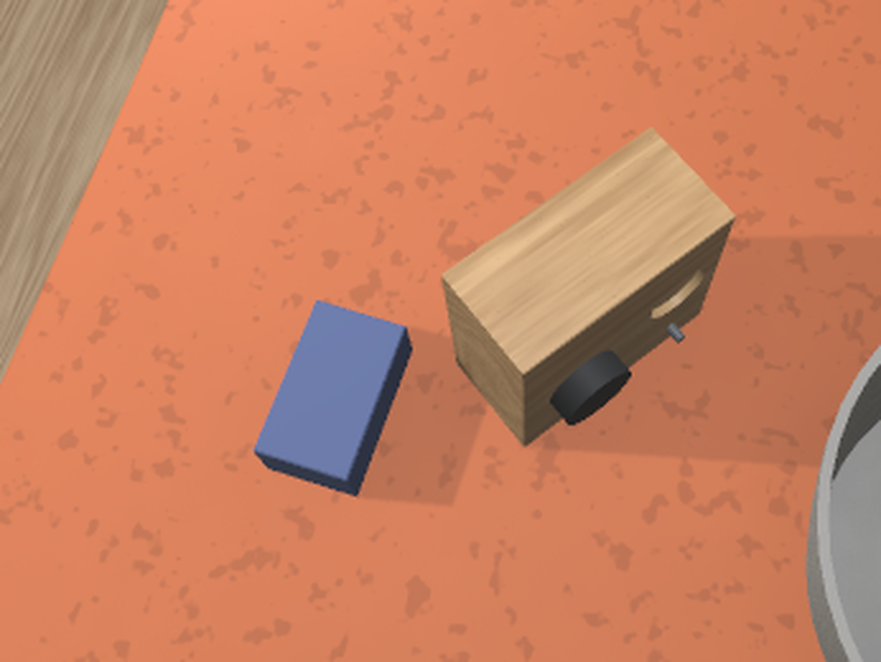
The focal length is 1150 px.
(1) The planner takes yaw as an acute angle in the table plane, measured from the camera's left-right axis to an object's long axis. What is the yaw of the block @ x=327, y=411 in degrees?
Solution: 71°.
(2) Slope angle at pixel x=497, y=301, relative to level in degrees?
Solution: 0°.
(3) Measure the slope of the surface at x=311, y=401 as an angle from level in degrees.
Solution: 0°.
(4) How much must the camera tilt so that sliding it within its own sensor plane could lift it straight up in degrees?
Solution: 69°.
